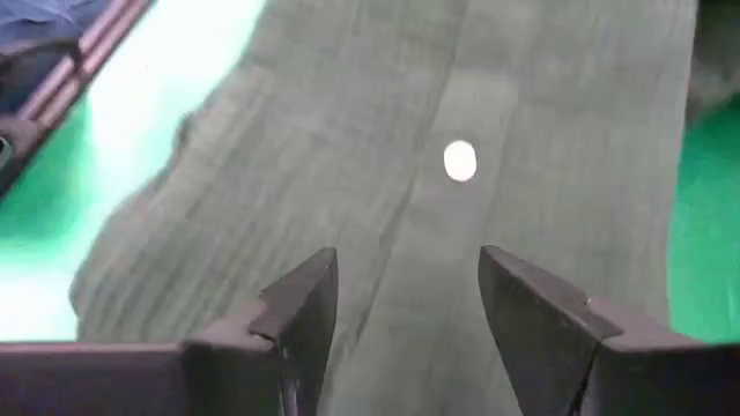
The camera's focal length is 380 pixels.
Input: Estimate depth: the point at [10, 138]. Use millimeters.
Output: The camera is 180 millimeters from the point at [10, 138].
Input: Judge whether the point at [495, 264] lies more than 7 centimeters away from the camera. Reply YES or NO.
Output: YES.
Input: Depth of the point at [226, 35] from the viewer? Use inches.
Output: That's 9.0 inches.
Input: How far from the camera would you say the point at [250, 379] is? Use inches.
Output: It's 1.9 inches away.
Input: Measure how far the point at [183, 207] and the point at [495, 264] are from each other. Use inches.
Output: ~4.2 inches
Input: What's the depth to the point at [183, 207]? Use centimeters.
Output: Looks like 13.3 centimeters.
